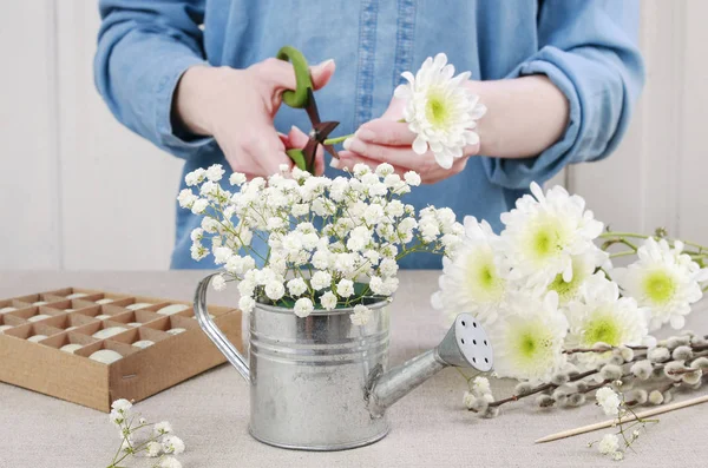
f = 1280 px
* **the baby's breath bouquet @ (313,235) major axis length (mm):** 188
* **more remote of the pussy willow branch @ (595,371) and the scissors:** scissors
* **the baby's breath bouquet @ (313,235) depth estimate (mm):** 868
